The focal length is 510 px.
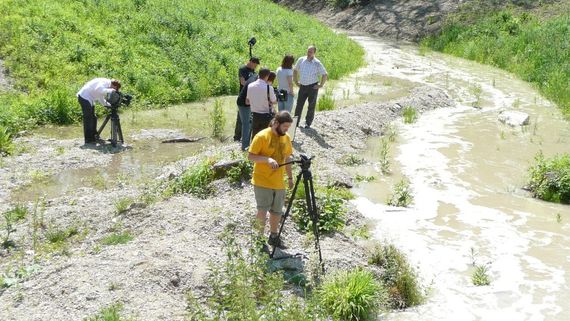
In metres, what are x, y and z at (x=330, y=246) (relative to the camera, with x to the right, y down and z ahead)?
(0.64, 1.19, 7.09)

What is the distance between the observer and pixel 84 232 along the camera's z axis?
720 cm

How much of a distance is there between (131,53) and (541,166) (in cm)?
1335

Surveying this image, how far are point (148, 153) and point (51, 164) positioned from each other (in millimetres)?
2022

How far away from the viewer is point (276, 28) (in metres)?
27.0

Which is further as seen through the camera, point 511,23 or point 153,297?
point 511,23

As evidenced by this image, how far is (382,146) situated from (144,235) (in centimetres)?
707

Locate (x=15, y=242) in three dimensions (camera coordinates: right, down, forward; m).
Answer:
(-3.62, 1.10, 6.85)

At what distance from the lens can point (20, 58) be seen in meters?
15.8

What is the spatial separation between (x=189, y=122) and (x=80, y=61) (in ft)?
16.9

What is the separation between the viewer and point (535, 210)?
367 inches

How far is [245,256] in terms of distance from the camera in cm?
633

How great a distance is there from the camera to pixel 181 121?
14.1 meters

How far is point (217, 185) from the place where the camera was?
341 inches

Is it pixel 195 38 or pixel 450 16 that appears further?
pixel 450 16

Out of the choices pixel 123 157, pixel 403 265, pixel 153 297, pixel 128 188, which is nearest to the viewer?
pixel 153 297

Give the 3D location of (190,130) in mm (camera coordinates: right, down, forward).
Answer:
(-2479, -778, 13312)

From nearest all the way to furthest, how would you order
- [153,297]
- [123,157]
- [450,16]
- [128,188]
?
1. [153,297]
2. [128,188]
3. [123,157]
4. [450,16]

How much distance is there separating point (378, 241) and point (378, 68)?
17.7m

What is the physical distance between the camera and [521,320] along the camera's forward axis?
19.7ft

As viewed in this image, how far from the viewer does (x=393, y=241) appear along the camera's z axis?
7.87m

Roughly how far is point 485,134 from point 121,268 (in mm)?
11605

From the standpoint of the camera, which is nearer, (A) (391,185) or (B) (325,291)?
(B) (325,291)
